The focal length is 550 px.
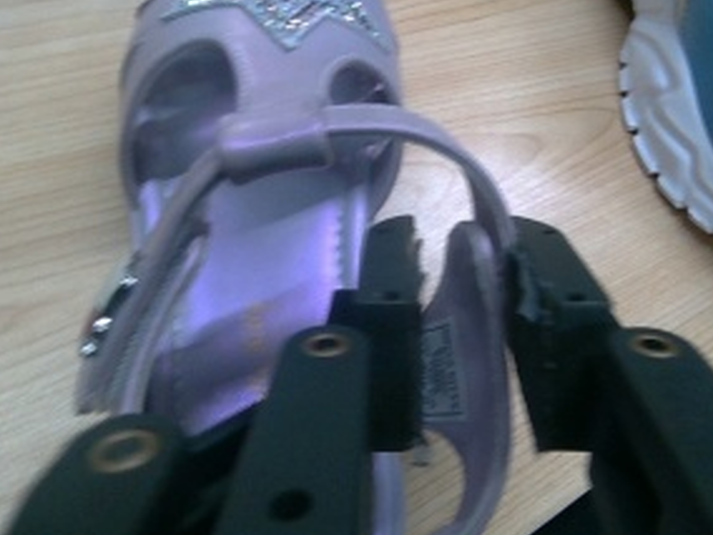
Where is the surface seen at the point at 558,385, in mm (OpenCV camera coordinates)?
(29, 17, 75)

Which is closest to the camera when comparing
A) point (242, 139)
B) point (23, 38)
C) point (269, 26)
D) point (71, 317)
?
point (242, 139)

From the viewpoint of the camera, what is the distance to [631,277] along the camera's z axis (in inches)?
6.56

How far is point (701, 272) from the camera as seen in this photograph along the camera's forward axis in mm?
172

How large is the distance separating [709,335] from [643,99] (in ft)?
0.285

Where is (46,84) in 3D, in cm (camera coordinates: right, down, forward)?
(-8.3, -5.0, 15.7)

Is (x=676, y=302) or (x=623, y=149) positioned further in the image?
(x=623, y=149)

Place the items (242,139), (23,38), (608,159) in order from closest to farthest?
(242,139)
(23,38)
(608,159)

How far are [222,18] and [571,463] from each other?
13.3cm

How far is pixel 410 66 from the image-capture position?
185mm

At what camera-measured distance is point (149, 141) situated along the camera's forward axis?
0.106 m

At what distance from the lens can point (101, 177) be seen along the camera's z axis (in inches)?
5.88

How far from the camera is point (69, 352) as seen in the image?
0.131m

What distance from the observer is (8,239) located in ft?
0.456

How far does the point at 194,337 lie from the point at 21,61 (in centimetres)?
11.2

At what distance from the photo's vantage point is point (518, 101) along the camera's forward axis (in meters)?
0.187

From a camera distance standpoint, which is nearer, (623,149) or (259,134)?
(259,134)

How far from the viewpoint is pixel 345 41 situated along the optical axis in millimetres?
110

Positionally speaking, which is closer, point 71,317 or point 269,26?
point 269,26

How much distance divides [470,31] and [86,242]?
14.6cm

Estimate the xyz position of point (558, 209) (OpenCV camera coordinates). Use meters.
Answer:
(0.066, -0.019, 0.172)
